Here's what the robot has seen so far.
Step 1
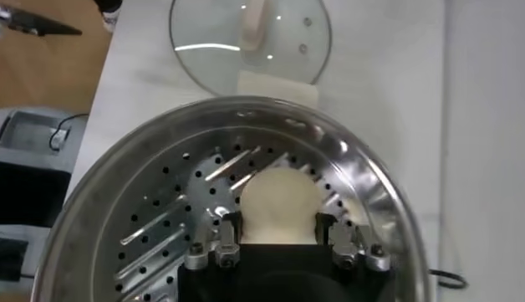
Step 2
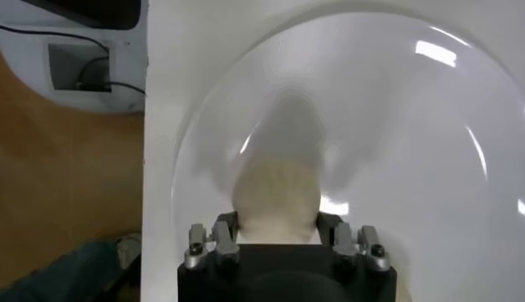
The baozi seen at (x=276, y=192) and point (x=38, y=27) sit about 87.6 centimetres from each other.
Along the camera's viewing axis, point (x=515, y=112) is 21.9 centimetres out.
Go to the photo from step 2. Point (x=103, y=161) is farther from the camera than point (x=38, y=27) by 27.2 centimetres.
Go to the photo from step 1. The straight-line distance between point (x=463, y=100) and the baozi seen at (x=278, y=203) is 47.8 centimetres.
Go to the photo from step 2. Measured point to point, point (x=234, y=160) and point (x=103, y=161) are 95.0 centimetres apart.
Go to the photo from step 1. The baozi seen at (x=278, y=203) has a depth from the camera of 21.7 centimetres.
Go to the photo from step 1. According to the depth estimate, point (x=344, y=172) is 28.0 centimetres from the camera.
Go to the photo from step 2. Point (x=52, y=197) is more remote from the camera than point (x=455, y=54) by 80.7 centimetres.
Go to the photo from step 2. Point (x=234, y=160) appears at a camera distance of 24.3 centimetres.
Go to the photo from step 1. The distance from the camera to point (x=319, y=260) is 14.6 centimetres.
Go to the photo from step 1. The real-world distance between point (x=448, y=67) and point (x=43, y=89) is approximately 143.0 centimetres.
